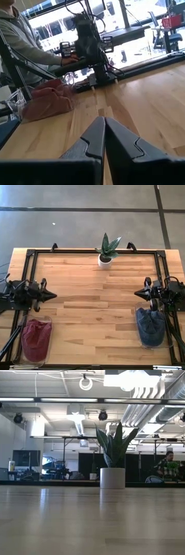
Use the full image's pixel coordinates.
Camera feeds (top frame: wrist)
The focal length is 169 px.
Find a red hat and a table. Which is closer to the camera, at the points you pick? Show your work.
Red hat: pixel (48, 102), depth ≈ 61.2 cm
Table: pixel (145, 112), depth ≈ 44.4 cm
Compare the depths: 44.4 < 61.2
Closer: table
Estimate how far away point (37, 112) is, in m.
0.618
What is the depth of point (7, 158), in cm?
44.5
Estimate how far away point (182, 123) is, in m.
0.357
